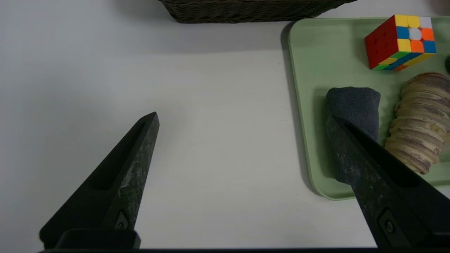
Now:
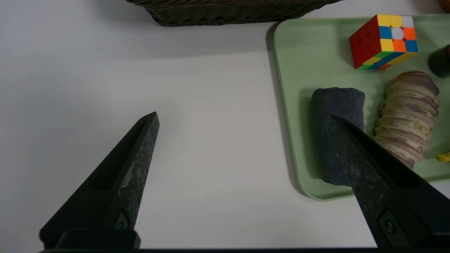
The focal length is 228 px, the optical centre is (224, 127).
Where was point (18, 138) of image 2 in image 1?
[38, 129]
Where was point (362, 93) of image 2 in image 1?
[378, 93]
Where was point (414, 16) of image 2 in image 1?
[432, 17]
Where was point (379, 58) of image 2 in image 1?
[395, 59]
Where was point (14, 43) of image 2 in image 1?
[37, 37]
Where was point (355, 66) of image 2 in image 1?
[370, 67]
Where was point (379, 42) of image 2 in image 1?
[396, 42]
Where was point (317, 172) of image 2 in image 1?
[330, 171]
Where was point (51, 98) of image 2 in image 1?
[70, 91]
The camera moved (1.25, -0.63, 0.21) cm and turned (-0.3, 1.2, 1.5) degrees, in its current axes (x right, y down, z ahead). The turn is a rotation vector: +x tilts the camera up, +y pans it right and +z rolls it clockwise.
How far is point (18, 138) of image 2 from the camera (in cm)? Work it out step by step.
In image 1: (38, 129)
Lens distortion: small
Without the rotation = (38, 129) rotated by (0.3, -1.2, -1.5) degrees = (30, 133)
Disparity in x = 30 - 18 = 12 px
Pixels from centre = 30 - 224 = -194 px
Depth = (focal length * move right - pixels from centre * move ahead) / disparity = (228 * 1.25 - (-194) * 0.21) / 12 = (285 - (-40.74)) / 12 = 325.74 / 12 = 27.1 cm
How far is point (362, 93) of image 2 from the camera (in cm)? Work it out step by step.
In image 1: (378, 93)
Lens distortion: small
Without the rotation = (378, 93) rotated by (0.3, -1.2, -1.5) degrees = (370, 88)
Disparity in x = 370 - 362 = 8 px, too small to triangulate
Depth ≈ 29.6 cm
